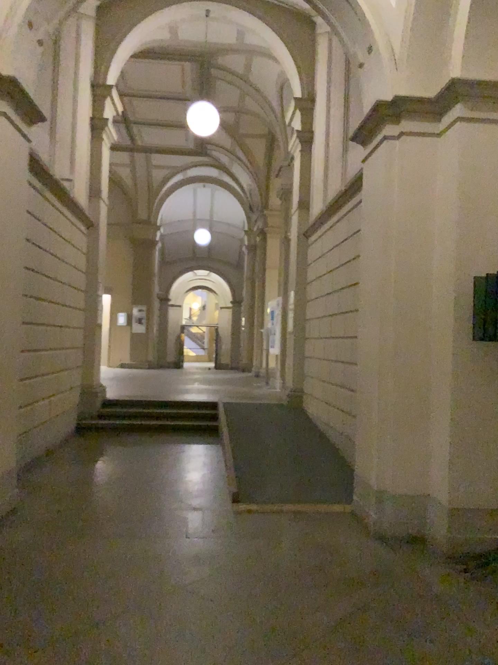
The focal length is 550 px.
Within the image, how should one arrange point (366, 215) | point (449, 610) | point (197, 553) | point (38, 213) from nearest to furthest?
1. point (449, 610)
2. point (197, 553)
3. point (366, 215)
4. point (38, 213)

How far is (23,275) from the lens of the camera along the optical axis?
14.3ft

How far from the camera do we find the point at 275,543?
12.0 feet

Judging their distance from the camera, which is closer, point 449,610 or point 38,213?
point 449,610

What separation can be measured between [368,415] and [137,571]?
75.6 inches

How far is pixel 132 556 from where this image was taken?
3363 millimetres

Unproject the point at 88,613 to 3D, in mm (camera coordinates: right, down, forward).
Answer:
(-775, 1393, 2686)

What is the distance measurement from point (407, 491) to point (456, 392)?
811mm

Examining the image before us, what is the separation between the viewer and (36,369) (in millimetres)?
4906

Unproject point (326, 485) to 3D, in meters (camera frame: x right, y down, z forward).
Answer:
(0.70, 1.43, 4.95)

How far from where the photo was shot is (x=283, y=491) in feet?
15.7

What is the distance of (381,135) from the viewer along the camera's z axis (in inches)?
164

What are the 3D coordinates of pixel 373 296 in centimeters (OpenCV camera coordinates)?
(93, -22, 412)

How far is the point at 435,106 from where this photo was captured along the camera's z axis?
3.77 meters

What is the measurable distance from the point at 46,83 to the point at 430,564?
4.60 metres

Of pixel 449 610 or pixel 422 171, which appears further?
pixel 422 171

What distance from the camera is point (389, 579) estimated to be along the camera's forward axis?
10.4 ft

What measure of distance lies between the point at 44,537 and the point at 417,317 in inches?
114

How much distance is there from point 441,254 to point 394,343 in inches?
27.6

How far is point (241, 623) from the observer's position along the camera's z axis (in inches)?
103

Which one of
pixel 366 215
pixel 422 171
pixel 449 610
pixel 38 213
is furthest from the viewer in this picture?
pixel 38 213

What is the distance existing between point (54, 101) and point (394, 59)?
2.85 m
